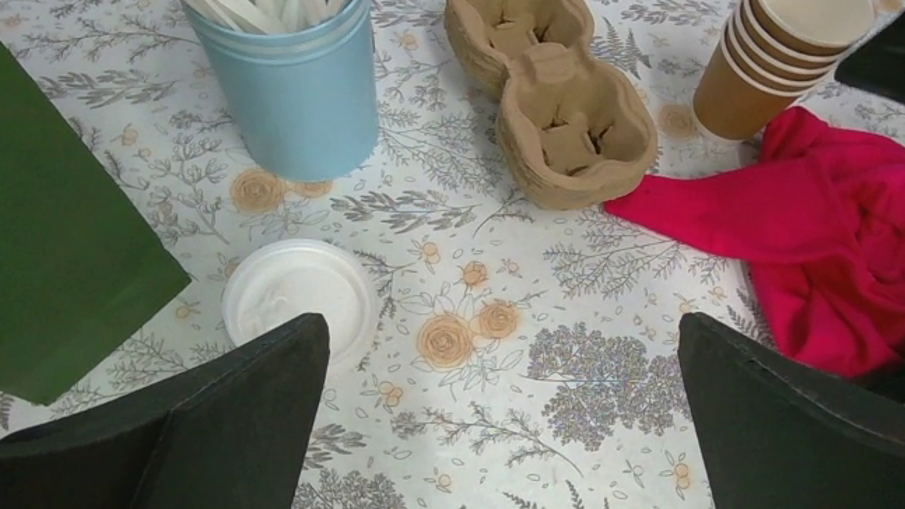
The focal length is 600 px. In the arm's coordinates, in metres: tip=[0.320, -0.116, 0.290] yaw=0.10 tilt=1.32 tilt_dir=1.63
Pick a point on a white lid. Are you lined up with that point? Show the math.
White lid: pixel (300, 277)
Spot straight below the gripper: (441, 450)
Error right in the picture ≈ -0.101 m
Error up in the picture ≈ 0.104 m
Picture right, in the arm's axes = (cos(yaw), sin(yaw)) = (cos(0.10), sin(0.10)) = (0.995, 0.100)
Picture up, in the arm's axes = (-sin(yaw), cos(yaw)) = (-0.100, 0.995)
Move = error right * picture right + error up * picture up = -0.101 * (0.995, 0.100) + 0.104 * (-0.100, 0.995) = (-0.111, 0.093) m
New position = tip + move = (0.320, -0.116) + (-0.111, 0.093) = (0.209, -0.023) m
Length of the move = sqrt((-0.111)^2 + 0.093^2) = 0.145 m
Lined up (within 0.02 m)? 0.145 >= 0.02, so no
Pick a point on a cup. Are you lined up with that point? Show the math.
Cup: pixel (295, 79)
Spot straight below the gripper: (441, 450)
Error right in the picture ≈ -0.104 m
Error up in the picture ≈ 0.195 m
Picture right, in the arm's axes = (cos(yaw), sin(yaw)) = (cos(0.10), sin(0.10)) = (0.995, 0.100)
Picture up, in the arm's axes = (-sin(yaw), cos(yaw)) = (-0.100, 0.995)
Move = error right * picture right + error up * picture up = -0.104 * (0.995, 0.100) + 0.195 * (-0.100, 0.995) = (-0.123, 0.184) m
New position = tip + move = (0.320, -0.116) + (-0.123, 0.184) = (0.197, 0.068) m
Length of the move = sqrt((-0.123)^2 + 0.184^2) = 0.221 m
Lined up (within 0.02 m)? 0.221 >= 0.02, so no
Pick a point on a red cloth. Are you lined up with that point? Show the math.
Red cloth: pixel (839, 216)
Spot straight below the gripper: (441, 450)
Error right in the picture ≈ 0.296 m
Error up in the picture ≈ 0.173 m
Picture right, in the arm's axes = (cos(yaw), sin(yaw)) = (cos(0.10), sin(0.10)) = (0.995, 0.100)
Picture up, in the arm's axes = (-sin(yaw), cos(yaw)) = (-0.100, 0.995)
Move = error right * picture right + error up * picture up = 0.296 * (0.995, 0.100) + 0.173 * (-0.100, 0.995) = (0.277, 0.202) m
New position = tip + move = (0.320, -0.116) + (0.277, 0.202) = (0.597, 0.086) m
Length of the move = sqrt(0.277^2 + 0.202^2) = 0.343 m
Lined up (within 0.02 m)? 0.343 >= 0.02, so no
